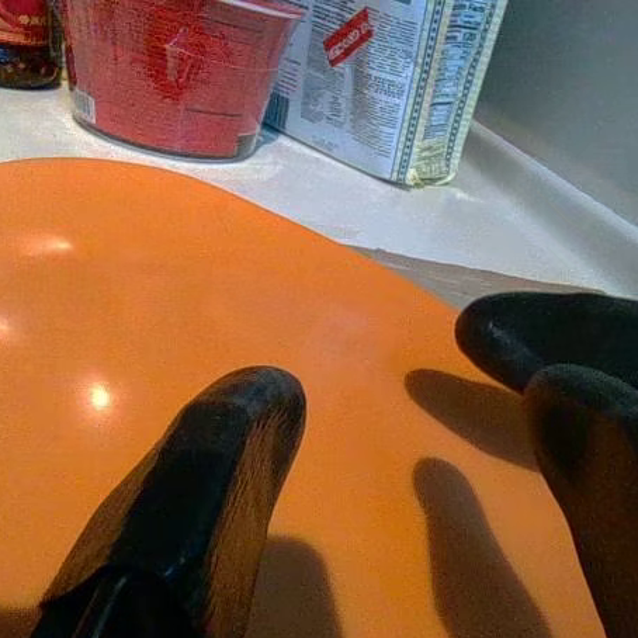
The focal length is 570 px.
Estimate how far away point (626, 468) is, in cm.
7.2
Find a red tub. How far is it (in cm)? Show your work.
Pixel: (170, 70)
Edges: (69, 80), (274, 80)
Apparent size = 274 - 69 = 205 px
Physical size ≈ 10.7 cm
Depth = focal length · physical size / apparent size = 570 · 10.7 / 205 = 29.8 cm
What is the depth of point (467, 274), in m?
0.286
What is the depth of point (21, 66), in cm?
31.6
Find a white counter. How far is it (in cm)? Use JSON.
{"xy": [537, 226], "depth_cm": 37.0}
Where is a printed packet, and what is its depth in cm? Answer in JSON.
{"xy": [389, 85], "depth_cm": 33.8}
